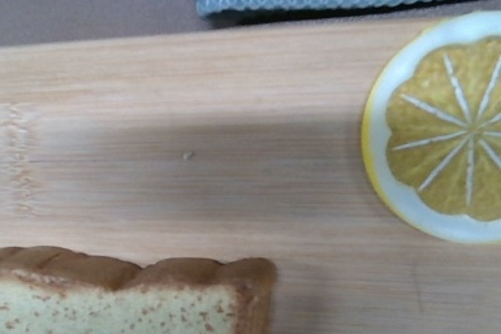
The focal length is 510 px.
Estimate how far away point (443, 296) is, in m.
0.142
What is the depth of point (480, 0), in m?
0.132
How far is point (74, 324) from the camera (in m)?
0.151
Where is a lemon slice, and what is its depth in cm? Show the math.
Location: (488, 115)
Endpoints: (486, 12), (486, 242)
Size in the image = 242 - 12 = 230 px
Real size ≈ 5.8 cm
Depth = focal length · real size / size in the image = 510 · 5.8 / 230 = 12.9 cm
